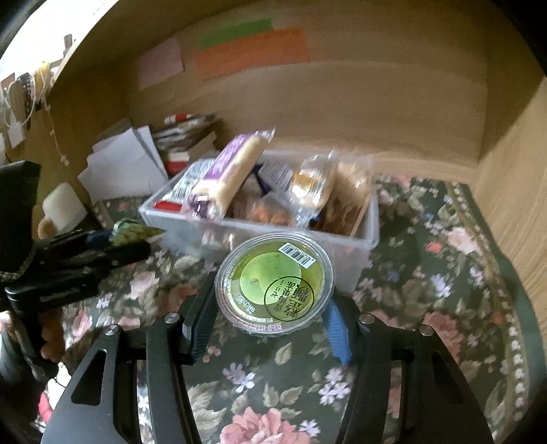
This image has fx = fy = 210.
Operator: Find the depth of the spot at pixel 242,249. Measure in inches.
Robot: Around 4.4in
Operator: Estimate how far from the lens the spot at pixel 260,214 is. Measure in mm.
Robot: Around 186mm
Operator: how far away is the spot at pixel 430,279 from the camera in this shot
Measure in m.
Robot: Around 0.168m
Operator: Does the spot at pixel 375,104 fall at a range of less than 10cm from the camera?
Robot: Nope
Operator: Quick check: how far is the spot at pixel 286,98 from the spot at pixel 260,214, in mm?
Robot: Around 235mm
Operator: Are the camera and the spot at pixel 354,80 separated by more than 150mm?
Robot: Yep
